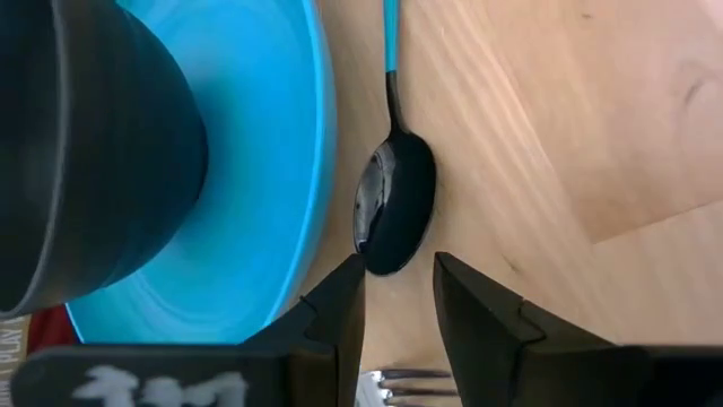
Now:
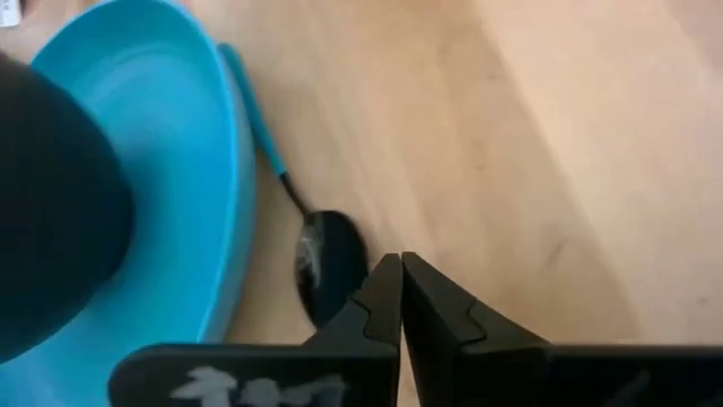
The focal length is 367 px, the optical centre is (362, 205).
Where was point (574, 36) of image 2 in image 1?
out of view
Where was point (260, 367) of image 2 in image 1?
on the gripper
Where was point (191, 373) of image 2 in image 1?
on the gripper
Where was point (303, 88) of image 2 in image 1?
out of view
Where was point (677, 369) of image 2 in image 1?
on the gripper
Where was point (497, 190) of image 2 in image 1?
[609, 37]
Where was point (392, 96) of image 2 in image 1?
out of view
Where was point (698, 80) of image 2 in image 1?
out of view
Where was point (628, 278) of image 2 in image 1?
out of view
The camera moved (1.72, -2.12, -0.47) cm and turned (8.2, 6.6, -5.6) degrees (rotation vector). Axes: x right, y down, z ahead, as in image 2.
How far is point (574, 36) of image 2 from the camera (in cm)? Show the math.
Same point in image 1: out of view, so can't triangulate
Depth by eye ≈ 12.2 cm
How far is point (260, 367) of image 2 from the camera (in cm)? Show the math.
Same point in image 1: it moves with the camera, so can't triangulate
Depth by eye ≈ 3.5 cm
